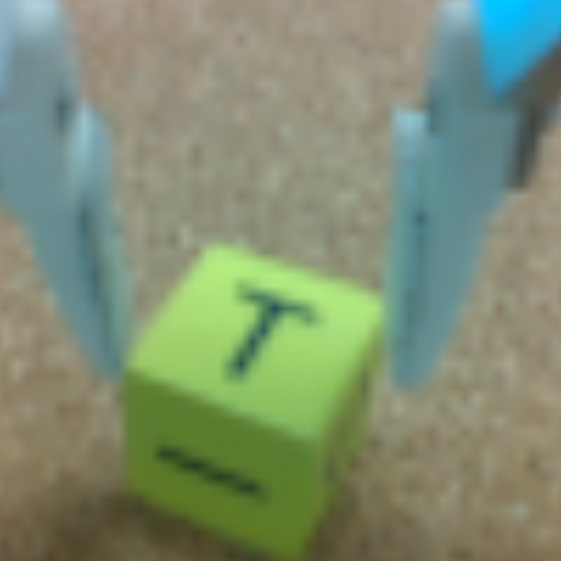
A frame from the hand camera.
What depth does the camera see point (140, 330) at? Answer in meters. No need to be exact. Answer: 0.24 meters
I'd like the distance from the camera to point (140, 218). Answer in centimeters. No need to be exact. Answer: 27 centimeters
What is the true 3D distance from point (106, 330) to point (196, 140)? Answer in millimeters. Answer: 106 millimeters
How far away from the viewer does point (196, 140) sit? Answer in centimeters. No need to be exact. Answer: 29 centimeters
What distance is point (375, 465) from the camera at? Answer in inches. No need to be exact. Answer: 9 inches
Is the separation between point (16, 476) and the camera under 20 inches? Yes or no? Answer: Yes
